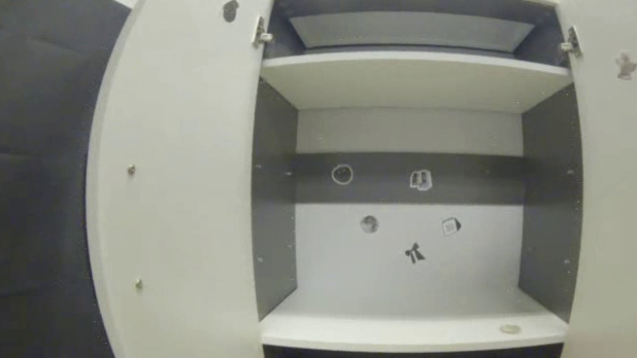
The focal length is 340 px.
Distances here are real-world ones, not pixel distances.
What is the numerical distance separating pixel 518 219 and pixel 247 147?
22.72 inches

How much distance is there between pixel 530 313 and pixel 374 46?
28.40 inches

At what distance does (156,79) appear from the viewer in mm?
265

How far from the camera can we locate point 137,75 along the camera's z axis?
0.786 ft

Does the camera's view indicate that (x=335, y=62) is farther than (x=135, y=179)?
Yes

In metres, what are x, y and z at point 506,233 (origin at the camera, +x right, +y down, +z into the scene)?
(0.408, 0.124, 0.623)

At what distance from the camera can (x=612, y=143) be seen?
287mm

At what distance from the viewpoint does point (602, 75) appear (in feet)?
0.968

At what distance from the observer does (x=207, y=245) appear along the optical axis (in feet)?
1.149

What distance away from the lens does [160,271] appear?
0.875 feet

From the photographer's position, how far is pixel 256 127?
1.738ft

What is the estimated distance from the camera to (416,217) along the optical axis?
0.676m

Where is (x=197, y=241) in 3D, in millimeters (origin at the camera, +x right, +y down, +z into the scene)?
(-132, 70, 331)

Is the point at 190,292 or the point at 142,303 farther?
the point at 190,292

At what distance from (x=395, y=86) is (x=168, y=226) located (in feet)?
1.556

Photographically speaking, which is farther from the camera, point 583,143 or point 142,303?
point 583,143

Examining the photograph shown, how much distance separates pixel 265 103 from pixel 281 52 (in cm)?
11.5

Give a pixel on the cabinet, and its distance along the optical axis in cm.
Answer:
(414, 191), 68.3 cm
